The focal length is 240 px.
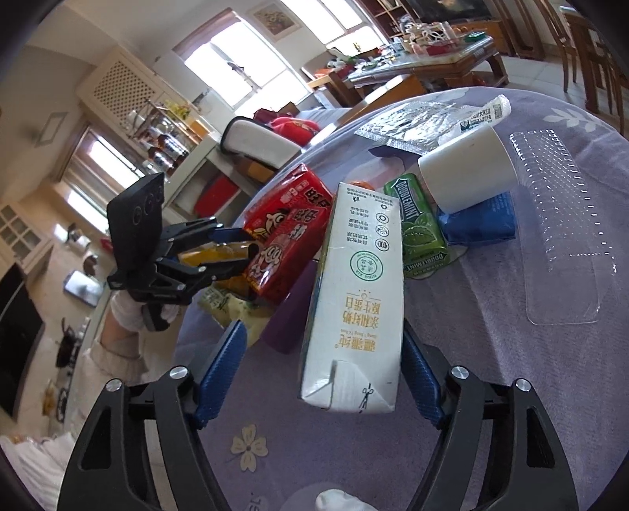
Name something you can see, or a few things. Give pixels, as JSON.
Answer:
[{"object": "clear plastic tray", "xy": [562, 232]}, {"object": "white roll", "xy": [468, 173]}, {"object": "white milk carton", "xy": [358, 299]}, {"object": "blue packet", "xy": [480, 220]}, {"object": "green gum pack", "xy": [421, 236]}]

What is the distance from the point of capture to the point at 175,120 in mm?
1074

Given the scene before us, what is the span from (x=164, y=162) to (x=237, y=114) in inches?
94.87

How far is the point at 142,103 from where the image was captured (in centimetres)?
127.9

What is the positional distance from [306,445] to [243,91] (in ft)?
11.624

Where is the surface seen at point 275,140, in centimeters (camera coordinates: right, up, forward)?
(-15.8, 48.8, 86.3)

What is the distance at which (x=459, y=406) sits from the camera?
0.053m

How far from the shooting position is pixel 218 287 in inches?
8.33

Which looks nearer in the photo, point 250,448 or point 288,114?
point 250,448

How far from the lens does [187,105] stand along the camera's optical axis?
144.3 centimetres

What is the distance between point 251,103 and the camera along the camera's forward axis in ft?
8.788

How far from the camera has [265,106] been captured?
2773 millimetres

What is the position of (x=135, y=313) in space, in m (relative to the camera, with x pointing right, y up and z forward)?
(-0.186, -0.051, 0.197)

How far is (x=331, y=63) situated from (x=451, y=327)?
3.535m

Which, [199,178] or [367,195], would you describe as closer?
[367,195]

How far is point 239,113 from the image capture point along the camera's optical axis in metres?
2.690

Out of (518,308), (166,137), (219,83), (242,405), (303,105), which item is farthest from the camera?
(303,105)

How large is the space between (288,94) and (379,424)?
11.954ft
